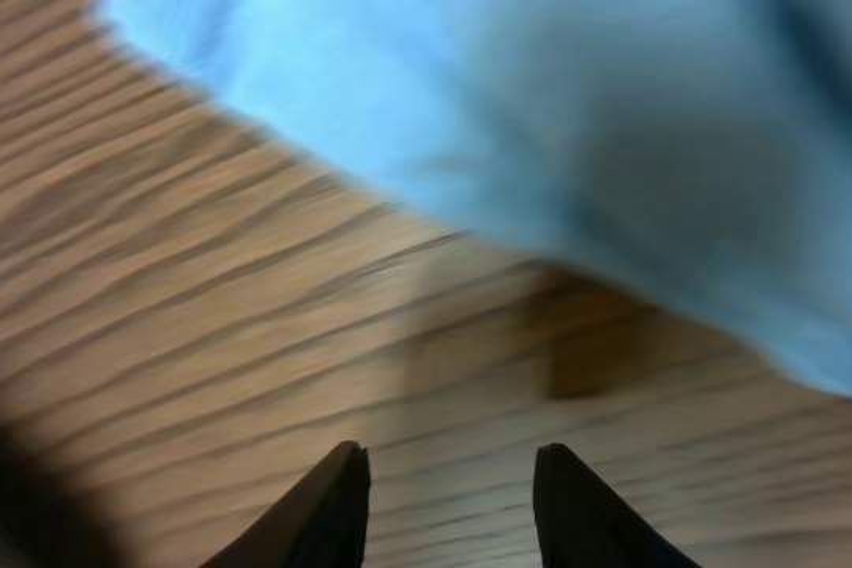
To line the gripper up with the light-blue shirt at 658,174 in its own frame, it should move 4.0 cm to the right and 4.9 cm up.
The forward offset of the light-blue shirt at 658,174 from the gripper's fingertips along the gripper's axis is 2.6 cm.
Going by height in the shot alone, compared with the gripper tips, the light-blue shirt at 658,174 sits higher.
